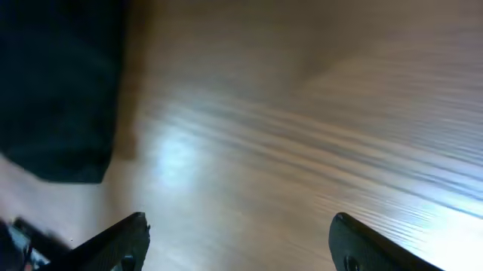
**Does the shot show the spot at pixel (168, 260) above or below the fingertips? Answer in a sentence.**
In the shot, the spot at pixel (168, 260) is below the fingertips.

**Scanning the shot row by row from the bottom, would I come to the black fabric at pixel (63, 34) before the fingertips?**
No.

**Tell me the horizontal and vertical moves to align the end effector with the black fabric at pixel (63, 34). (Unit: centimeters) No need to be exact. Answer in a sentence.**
Aligning the claw with the black fabric at pixel (63, 34) in the tool frame takes 14 cm to the left and 6 cm up.

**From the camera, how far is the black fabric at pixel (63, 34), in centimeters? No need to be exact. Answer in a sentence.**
From the viewpoint of this photo, the black fabric at pixel (63, 34) is 19 cm away.

